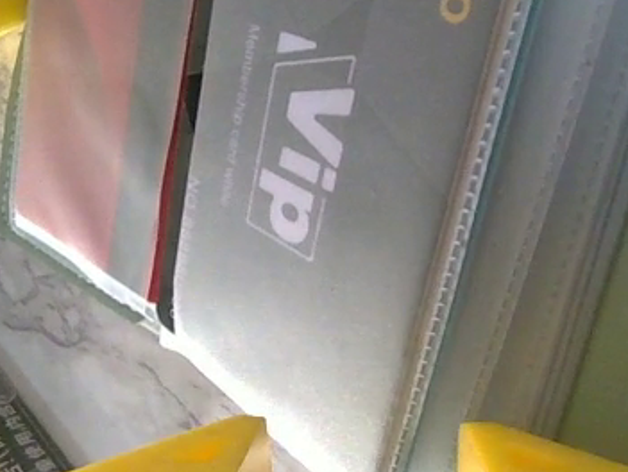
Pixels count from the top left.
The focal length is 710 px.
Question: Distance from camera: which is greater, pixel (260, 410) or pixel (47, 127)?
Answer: Pixel (47, 127)

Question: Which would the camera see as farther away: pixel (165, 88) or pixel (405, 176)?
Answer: Pixel (165, 88)

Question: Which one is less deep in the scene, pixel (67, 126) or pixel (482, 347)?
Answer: Pixel (482, 347)

